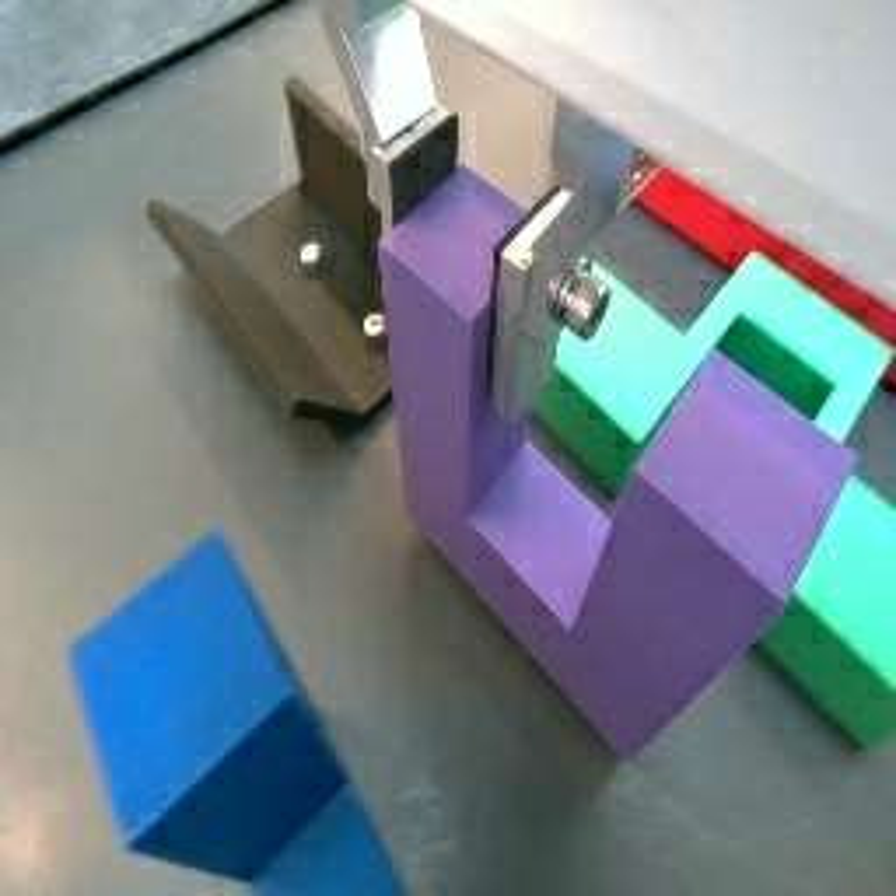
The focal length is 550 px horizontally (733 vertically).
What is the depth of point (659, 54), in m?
0.060
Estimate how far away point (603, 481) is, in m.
0.225
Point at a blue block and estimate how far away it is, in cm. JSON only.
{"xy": [211, 757], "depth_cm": 9.0}
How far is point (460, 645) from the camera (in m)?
0.199
